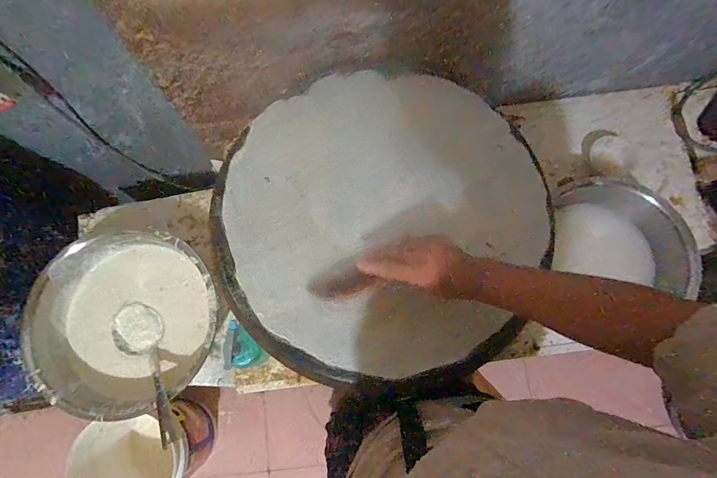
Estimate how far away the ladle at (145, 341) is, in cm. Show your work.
Edge pixels: (146, 304), (163, 448)
Real size ~ 30.4 cm
Apparent size = sqrt((163 - 146)**2 + (448 - 304)**2) = 145 px
Focal length ~ 360 px
Distance from the camera = focal length * real size / apparent size = 360 * 30.4 / 145 = 75.5 cm
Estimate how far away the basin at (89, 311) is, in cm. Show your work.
Edge pixels: (21, 324), (217, 324)
Real size ~ 43.2 cm
Apparent size = 217 - 21 = 196 px
Distance from the camera = focal length * real size / apparent size = 360 * 43.2 / 196 = 79.3 cm
